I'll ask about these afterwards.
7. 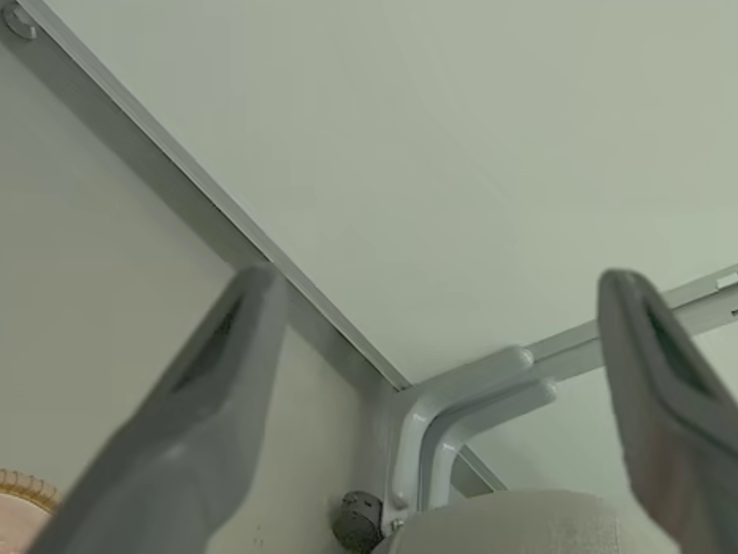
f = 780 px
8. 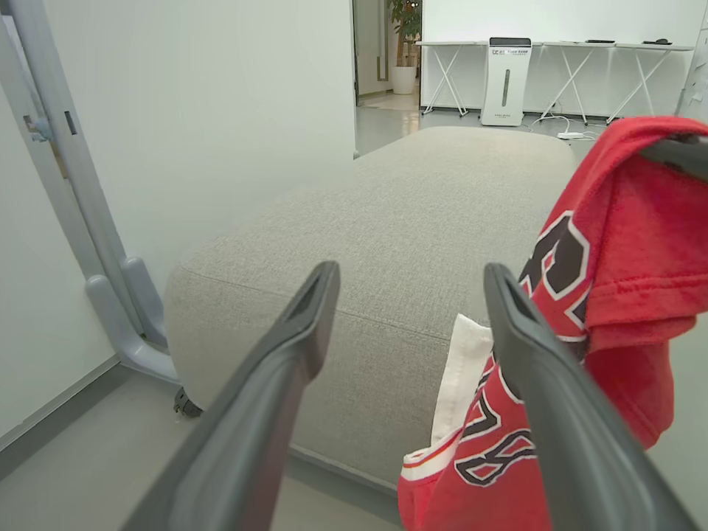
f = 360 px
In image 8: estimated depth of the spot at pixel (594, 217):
13.6 centimetres
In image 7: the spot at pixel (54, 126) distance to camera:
75.0 centimetres
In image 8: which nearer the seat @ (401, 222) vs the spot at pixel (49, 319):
The seat @ (401, 222)
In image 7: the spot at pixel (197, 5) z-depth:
66.8 centimetres
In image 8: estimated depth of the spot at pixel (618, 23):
241.3 centimetres
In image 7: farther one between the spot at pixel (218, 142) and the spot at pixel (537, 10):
The spot at pixel (218, 142)
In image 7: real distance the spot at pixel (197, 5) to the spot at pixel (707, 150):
47.9 centimetres
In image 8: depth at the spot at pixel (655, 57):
242.7 centimetres
